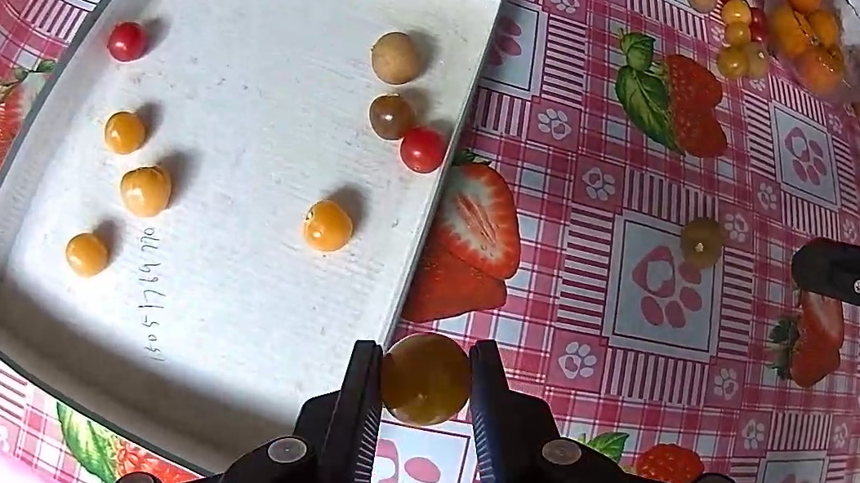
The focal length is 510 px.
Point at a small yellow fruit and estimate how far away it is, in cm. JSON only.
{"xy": [426, 379], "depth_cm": 11.1}
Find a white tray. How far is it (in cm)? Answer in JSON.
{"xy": [14, 192], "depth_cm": 19.5}
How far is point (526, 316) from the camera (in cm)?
23.4
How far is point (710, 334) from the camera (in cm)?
24.3
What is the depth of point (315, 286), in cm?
22.0
